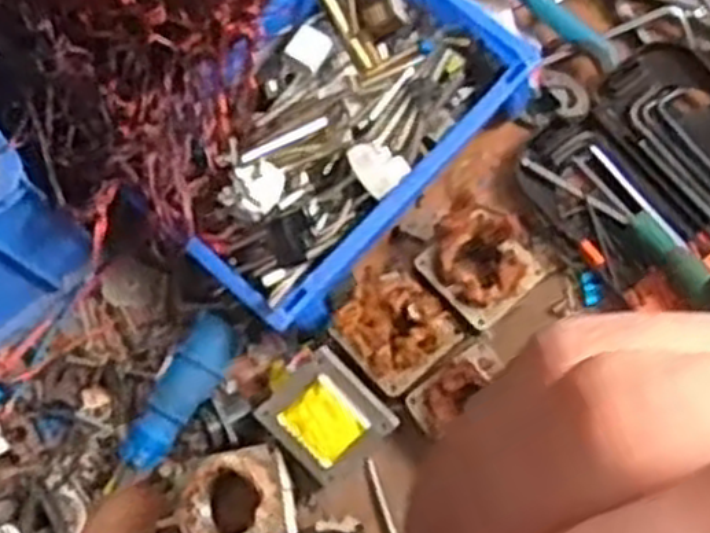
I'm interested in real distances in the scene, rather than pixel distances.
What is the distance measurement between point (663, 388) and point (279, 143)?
2.555ft

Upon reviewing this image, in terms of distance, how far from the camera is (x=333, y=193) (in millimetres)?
876

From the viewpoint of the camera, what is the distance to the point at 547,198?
35.53 inches

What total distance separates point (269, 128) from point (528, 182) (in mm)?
226

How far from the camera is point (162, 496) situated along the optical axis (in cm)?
89.3

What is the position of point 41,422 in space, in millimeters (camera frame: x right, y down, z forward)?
(-247, 126, 923)

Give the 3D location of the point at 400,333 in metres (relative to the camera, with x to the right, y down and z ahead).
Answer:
(0.041, 0.053, 0.848)

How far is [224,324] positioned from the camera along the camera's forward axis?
89.8 centimetres

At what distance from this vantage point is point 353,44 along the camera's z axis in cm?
90.4

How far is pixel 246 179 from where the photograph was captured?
0.858 metres

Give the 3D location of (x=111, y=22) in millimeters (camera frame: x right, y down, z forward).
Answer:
(-175, -185, 824)

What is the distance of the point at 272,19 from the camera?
35.58 inches

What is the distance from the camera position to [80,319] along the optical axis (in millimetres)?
949

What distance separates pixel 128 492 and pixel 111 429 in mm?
55

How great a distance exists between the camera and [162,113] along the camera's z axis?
85.3 centimetres

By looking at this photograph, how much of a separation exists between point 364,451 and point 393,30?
0.358m

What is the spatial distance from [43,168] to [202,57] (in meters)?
0.149

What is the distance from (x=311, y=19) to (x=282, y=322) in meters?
0.268
